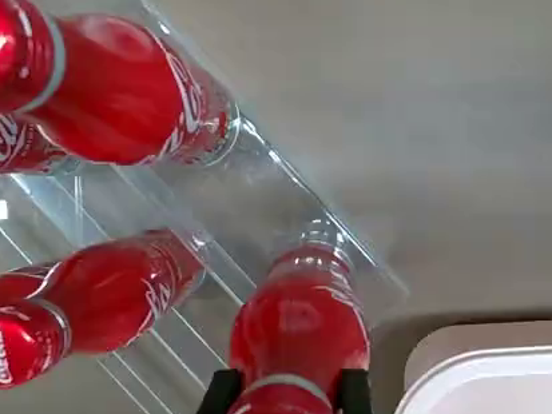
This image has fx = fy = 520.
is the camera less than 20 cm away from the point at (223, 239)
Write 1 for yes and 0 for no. 0
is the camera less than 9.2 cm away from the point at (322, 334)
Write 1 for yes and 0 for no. 0
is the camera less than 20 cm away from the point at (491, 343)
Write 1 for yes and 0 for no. 0
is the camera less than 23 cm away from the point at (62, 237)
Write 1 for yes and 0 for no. 0
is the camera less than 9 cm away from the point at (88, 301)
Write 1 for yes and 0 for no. 0
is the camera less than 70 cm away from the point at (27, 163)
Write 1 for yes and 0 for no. 1
